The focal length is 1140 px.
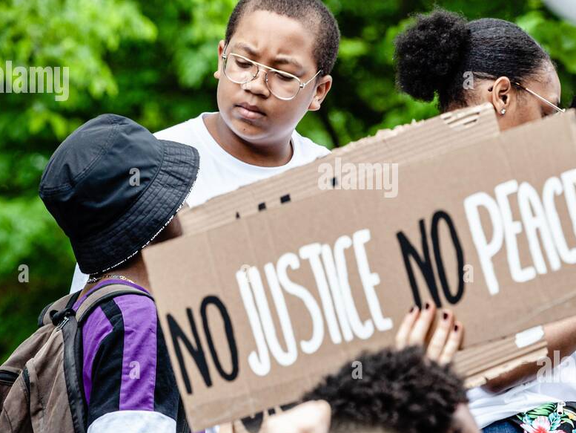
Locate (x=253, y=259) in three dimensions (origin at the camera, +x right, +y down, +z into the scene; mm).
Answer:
(-61, 76, 2012)

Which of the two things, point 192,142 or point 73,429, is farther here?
point 192,142

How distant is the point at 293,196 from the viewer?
2013mm

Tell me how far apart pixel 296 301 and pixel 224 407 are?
0.73 feet

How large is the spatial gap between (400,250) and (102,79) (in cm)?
594

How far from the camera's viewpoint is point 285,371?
198cm

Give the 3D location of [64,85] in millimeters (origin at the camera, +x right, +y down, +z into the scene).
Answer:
(-1347, -794, 6988)

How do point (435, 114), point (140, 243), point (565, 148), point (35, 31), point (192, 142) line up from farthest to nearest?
1. point (35, 31)
2. point (435, 114)
3. point (192, 142)
4. point (140, 243)
5. point (565, 148)

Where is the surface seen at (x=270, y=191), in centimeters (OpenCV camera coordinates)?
(-3, -4, 203)

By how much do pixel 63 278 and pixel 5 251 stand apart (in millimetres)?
576

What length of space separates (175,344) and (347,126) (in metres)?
6.15

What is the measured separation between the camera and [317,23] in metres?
3.26

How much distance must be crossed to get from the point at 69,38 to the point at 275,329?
579 centimetres

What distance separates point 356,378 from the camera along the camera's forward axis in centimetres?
191

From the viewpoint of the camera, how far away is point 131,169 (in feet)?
7.66

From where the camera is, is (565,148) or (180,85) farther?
(180,85)

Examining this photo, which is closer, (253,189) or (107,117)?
(253,189)

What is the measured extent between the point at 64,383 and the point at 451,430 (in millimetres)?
768

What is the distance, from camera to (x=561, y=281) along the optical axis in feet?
6.28

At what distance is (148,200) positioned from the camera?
232 cm

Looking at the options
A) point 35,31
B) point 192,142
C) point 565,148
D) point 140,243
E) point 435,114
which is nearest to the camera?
point 565,148

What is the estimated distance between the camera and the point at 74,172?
7.57 feet

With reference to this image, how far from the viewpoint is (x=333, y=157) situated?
6.63 ft
